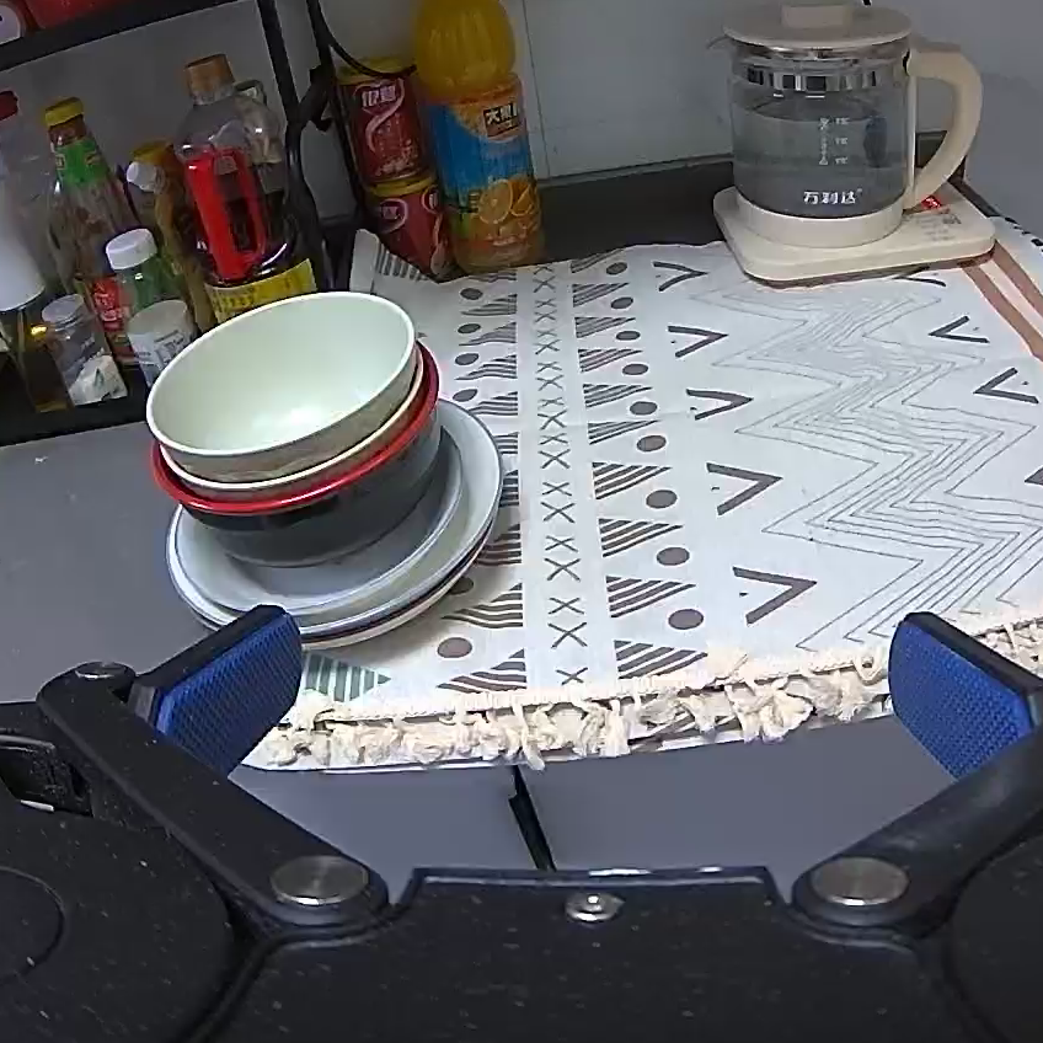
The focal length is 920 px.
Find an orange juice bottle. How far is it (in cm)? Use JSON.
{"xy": [475, 115], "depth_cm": 69.0}
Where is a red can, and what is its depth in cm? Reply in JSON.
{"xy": [413, 230], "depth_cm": 75.9}
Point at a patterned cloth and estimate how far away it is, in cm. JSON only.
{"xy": [741, 475], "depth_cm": 53.8}
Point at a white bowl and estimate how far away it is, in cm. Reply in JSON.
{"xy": [297, 380], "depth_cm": 51.9}
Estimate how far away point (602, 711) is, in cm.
42.7
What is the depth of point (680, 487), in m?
0.536
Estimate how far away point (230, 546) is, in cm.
44.6
